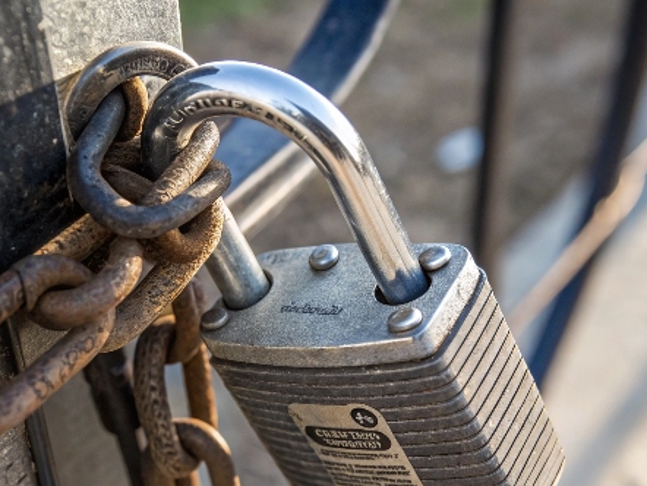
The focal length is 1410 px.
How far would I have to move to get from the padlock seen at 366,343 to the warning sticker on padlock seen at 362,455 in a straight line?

About 2.8 cm

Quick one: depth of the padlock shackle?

About 20.5 cm

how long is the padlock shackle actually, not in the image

About 4.7 cm

